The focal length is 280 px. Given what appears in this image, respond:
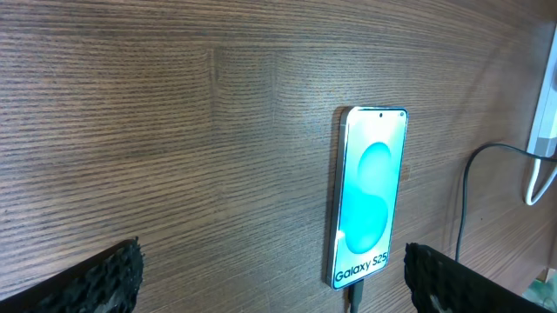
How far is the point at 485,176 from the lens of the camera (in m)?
0.369

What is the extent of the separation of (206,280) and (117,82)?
0.116m

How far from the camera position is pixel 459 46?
268 millimetres

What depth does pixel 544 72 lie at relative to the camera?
0.414 m

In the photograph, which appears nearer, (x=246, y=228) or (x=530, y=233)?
(x=246, y=228)

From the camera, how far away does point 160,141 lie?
13.5 centimetres

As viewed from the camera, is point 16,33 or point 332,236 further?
point 332,236

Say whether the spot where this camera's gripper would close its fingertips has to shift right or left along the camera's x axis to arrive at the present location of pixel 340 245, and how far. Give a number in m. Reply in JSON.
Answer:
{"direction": "right", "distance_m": 0.048}

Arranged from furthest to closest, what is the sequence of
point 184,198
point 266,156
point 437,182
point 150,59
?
point 437,182 → point 266,156 → point 184,198 → point 150,59

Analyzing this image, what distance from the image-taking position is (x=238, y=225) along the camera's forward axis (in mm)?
169

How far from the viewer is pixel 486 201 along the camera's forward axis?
0.393 meters

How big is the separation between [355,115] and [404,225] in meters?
0.145

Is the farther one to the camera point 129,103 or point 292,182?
point 292,182

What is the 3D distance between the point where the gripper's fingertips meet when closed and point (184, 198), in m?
0.072

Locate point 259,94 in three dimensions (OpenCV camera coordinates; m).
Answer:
(-0.011, -0.036, 0.160)

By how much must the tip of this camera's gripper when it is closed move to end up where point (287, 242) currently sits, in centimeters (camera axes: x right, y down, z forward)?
(0.7, 2.4, 9.9)

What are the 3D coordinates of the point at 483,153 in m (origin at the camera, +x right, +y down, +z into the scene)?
(0.258, -0.005, 0.352)

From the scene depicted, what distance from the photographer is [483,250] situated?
0.429 m

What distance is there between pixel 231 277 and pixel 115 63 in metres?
0.133

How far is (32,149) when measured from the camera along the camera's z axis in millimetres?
109

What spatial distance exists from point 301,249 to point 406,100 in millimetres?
150

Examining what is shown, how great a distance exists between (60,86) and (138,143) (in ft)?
0.119

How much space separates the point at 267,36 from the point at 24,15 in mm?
102

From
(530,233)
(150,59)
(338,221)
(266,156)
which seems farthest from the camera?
(530,233)

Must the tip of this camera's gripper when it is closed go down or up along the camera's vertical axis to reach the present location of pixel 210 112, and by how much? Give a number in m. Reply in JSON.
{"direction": "up", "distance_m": 0.057}

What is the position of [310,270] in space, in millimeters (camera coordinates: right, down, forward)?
(24, 86, 213)

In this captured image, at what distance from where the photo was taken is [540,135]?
1.424ft
